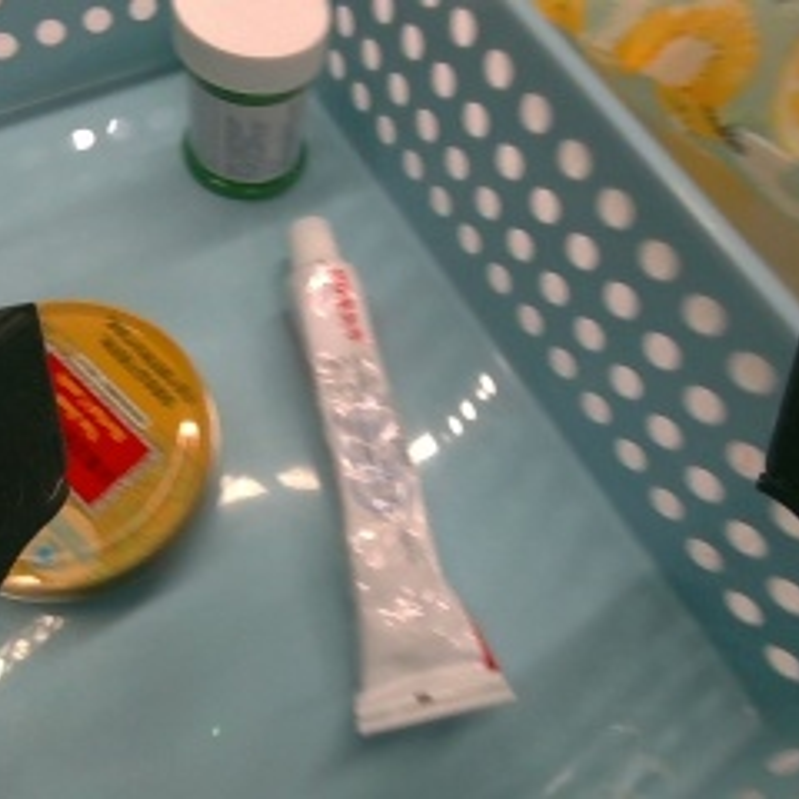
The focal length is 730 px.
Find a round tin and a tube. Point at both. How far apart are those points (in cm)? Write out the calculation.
Round tin: at (128, 387), depth ≈ 17.0 cm
Tube: at (431, 677), depth ≈ 16.2 cm
Gap across the image ≈ 9.6 cm
Depth gap = 17.0 - 16.2 = 0.8 cm
Total distance = √(gap across the image² + depth gap²) = √(9.6² + 0.8²) = 9.6 cm
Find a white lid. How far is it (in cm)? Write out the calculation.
Location: (251, 41)
Opposite edges: (178, 46), (324, 46)
Span in the image = 324 - 178 = 146 px
Physical span ≈ 3.7 cm
Depth = focal length · physical span / span in the image = 730 · 3.7 / 146 = 18.5 cm
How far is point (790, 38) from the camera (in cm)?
20.8
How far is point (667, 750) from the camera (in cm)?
17.6
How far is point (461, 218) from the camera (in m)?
0.21
